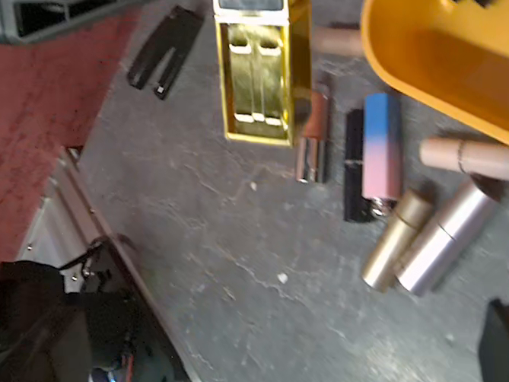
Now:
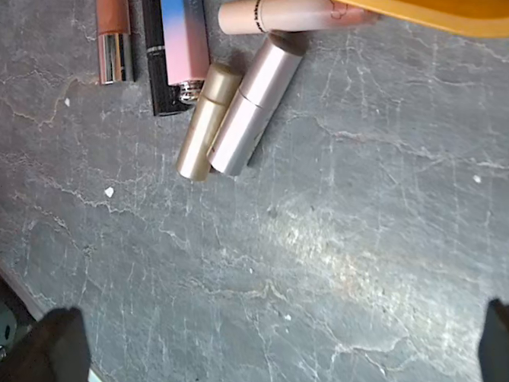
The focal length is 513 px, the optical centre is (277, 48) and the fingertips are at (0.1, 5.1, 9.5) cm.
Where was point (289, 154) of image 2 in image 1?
[474, 289]
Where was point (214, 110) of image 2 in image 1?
[405, 231]
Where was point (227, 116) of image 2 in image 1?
[418, 240]
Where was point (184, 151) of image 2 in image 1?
[370, 260]
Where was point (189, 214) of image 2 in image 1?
[361, 320]
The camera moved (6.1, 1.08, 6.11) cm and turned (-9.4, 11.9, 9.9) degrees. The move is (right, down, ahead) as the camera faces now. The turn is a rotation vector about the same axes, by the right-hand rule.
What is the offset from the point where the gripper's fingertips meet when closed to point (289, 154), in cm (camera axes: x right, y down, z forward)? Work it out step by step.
In image 1: (474, 289)
Lens distortion: small
Without the rotation = (474, 289) rotated by (9.4, -11.9, -9.9) degrees = (379, 158)
Parallax in x = 379 - 289 = 90 px
Pixels from centre = 379 - 277 = 102 px
Depth = (focal length * move right - pixels from centre * move ahead) / parallax = (513 * 6.1 - 102 * 6.11) / 90 = (3129.3 - 623.22) / 90 = 2506.08 / 90 = 27.8 cm
Right of the camera ≈ 0.6 cm
Down from the camera ≈ 5.4 cm
From the fingertips = (right, down, depth) - fingertips = (0.6, 5.4, 27.8) - (0.1, 5.1, 9.5) = (0.5, 0.3, 18.3) cm
Would closing now pinch that exact spot? no
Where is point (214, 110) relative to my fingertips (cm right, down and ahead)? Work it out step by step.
In image 1: (405, 231)
Lens distortion: small
Without the rotation = (405, 231) rotated by (9.4, -11.9, -9.9) degrees = (314, 123)
Parallax in x = 314 - 214 = 100 px
Pixels from centre = 314 - 277 = 37 px
Depth = (focal length * move right - pixels from centre * move ahead) / parallax = (513 * 6.1 - 37 * 6.11) / 100 = (3129.3 - 226.07) / 100 = 2903.23 / 100 = 29.0 cm
Right of the camera ≈ -3.5 cm
Down from the camera ≈ 3.3 cm
From the fingertips = (right, down, depth) - fingertips = (-3.5, 3.3, 29.0) - (0.1, 5.1, 9.5) = (-3.6, -1.8, 19.5) cm
Would closing now pinch that exact spot? no
